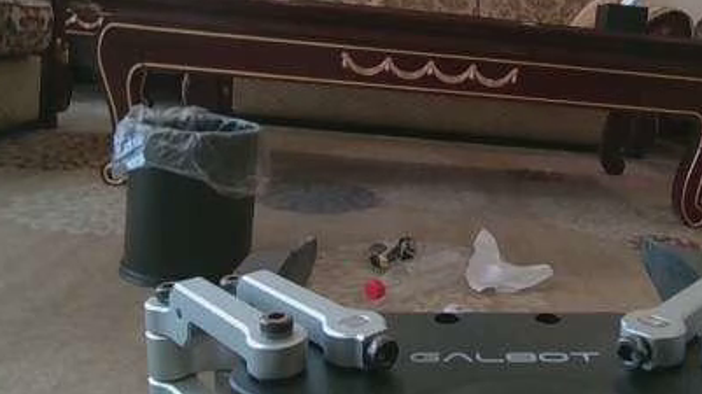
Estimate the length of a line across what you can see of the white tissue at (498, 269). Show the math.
Real size ~ 12.4 cm
Edge pixels: (472, 255), (530, 288)
Size in the image = sqrt((530 - 472)**2 + (288 - 255)**2) = 67 px
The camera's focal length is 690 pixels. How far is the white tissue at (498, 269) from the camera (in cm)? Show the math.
Distance = focal length * real size / size in the image = 690 * 12.4 / 67 = 127.7 cm
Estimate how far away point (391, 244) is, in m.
1.458
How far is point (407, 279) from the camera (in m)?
1.264
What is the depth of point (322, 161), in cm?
224.0
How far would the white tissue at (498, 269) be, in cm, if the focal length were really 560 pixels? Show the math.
Distance = focal length * real size / size in the image = 560 * 12.4 / 67 = 103.6 cm
